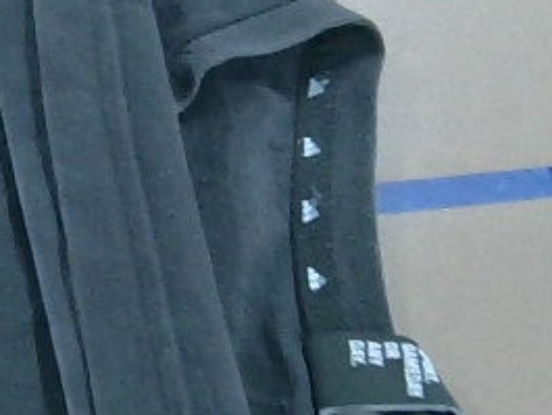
[INFO] the collar at 371,272 depth (from camera): 9 in.
[INFO] closer one (the label at 392,370, the spot at 519,205): The label at 392,370.
[INFO] dist the collar at 371,272 to the label at 392,370: 1 in.
[INFO] depth of the spot at 303,355: 9 in.
[INFO] farther target (the spot at 259,136, the spot at 34,403): The spot at 259,136.
[INFO] the spot at 155,88 camera range: 9 in.
[INFO] est. distance the spot at 17,180 to the spot at 298,295: 3 in.
[INFO] depth at the spot at 298,295: 9 in.
